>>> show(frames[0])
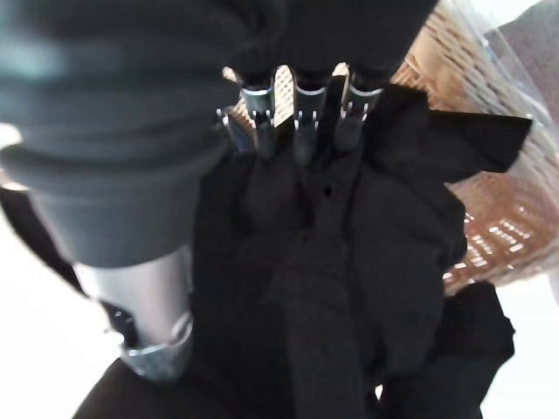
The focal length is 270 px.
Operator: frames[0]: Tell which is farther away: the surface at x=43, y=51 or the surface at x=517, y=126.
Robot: the surface at x=517, y=126
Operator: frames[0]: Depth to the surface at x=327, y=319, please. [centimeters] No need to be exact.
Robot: around 11cm
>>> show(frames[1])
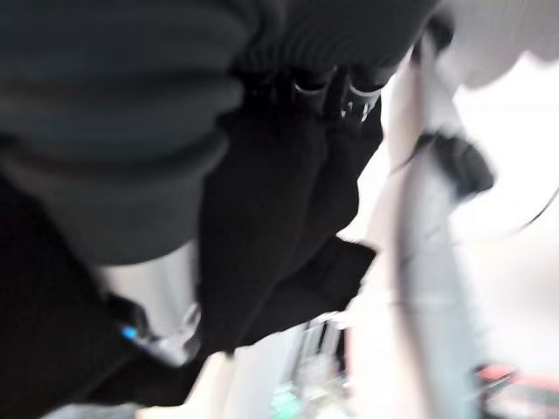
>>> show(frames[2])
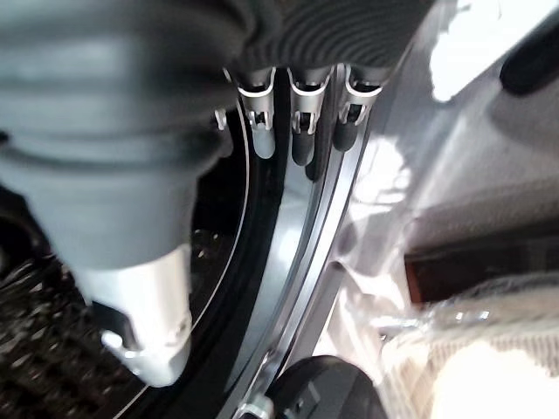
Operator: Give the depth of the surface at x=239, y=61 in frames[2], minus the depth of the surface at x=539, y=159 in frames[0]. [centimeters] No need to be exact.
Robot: -10cm
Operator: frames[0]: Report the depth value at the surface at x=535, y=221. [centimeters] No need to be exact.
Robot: around 20cm
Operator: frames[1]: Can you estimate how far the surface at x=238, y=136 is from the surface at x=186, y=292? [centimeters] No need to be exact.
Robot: around 5cm
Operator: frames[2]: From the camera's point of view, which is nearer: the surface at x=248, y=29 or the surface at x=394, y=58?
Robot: the surface at x=248, y=29
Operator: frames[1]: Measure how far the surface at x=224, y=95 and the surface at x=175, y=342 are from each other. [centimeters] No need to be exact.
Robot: around 7cm
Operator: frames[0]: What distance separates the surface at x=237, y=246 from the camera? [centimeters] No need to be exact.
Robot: around 13cm
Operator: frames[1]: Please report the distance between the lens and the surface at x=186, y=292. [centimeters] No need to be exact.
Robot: around 8cm
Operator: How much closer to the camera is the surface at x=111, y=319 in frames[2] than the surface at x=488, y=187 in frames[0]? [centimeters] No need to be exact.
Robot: 16cm
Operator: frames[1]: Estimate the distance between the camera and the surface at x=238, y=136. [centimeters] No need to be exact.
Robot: around 8cm
